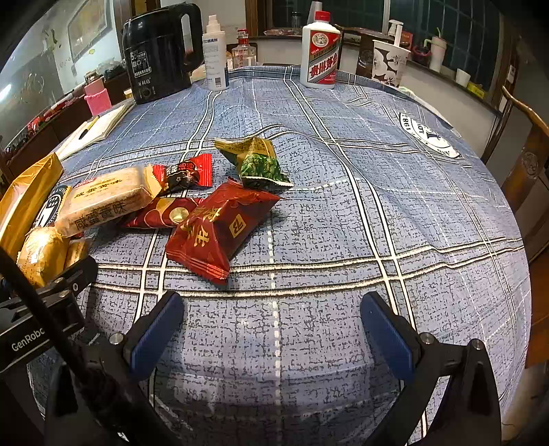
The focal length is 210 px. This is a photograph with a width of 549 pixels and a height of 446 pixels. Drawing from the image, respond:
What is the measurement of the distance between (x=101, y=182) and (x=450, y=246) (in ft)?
0.99

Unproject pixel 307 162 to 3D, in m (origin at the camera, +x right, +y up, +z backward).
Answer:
(0.031, 0.061, -0.177)

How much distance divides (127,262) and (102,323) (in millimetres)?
48

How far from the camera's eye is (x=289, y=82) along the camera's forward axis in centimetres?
36.5

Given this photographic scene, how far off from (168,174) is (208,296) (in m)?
0.11

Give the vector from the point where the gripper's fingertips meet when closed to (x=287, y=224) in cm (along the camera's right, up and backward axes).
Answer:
(0.9, 4.1, -1.3)

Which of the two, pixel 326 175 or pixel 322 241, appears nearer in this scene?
pixel 322 241

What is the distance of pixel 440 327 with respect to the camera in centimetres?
9.4

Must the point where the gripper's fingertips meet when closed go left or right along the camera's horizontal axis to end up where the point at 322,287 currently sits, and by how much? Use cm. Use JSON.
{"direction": "right", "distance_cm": 2.7}

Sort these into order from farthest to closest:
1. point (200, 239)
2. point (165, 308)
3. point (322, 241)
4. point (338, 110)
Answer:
point (338, 110), point (322, 241), point (200, 239), point (165, 308)

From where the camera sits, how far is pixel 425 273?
11.8 cm

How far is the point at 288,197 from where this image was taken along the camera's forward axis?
15.8cm

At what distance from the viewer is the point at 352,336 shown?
0.321ft

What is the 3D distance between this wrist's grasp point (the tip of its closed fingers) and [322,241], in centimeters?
4.4

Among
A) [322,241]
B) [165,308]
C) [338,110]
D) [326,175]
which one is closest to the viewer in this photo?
[165,308]

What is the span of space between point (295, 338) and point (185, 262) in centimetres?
7.4

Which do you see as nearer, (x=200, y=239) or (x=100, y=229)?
(x=200, y=239)

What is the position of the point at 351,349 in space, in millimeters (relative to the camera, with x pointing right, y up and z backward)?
(42, -62, -94)

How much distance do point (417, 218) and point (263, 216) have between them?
5.07 inches

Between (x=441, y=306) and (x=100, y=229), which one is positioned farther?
(x=100, y=229)

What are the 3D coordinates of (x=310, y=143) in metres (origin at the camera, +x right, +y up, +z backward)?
(0.037, 0.085, -0.191)

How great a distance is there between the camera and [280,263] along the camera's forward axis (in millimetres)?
125

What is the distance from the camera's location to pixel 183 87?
0.38 metres

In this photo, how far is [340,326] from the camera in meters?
0.10

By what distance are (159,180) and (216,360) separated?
138 millimetres

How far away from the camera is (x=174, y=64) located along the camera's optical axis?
320 mm

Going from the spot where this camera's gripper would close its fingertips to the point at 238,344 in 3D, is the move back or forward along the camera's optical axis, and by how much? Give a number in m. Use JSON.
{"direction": "back", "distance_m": 0.033}
